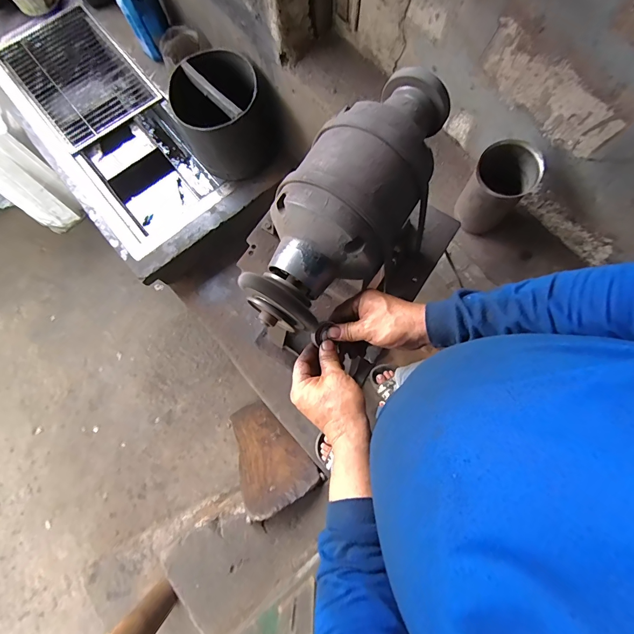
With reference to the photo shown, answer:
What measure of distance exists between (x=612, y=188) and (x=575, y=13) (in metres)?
0.317

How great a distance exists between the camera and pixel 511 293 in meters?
0.388

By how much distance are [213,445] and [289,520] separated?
3.015 feet

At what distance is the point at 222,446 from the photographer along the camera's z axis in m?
1.994

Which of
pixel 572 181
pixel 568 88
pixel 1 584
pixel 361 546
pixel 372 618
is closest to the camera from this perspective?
pixel 372 618

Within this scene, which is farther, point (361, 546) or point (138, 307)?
point (138, 307)

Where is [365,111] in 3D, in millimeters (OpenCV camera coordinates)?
(60, -255, 445)

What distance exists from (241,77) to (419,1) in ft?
2.010

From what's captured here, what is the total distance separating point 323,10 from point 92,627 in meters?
2.877

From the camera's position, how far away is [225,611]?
1.145 meters

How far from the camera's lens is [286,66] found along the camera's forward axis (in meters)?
1.038

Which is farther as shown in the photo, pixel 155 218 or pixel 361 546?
pixel 155 218

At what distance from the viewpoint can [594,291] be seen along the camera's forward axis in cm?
33.9

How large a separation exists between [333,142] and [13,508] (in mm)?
2637

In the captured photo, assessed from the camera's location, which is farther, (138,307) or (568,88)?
(138,307)

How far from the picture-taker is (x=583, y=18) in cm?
56.8

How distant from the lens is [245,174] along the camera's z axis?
1346mm

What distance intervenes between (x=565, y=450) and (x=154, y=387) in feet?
7.196

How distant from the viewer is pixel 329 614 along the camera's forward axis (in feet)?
1.001

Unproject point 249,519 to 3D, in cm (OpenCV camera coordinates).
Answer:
(-22.1, 66.1, 117.4)

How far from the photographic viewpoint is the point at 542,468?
21.1cm

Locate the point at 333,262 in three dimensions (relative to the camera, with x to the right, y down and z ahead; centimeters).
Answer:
(2.1, -6.7, 44.3)

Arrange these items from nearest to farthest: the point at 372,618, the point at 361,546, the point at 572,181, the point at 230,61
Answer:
the point at 372,618, the point at 361,546, the point at 572,181, the point at 230,61
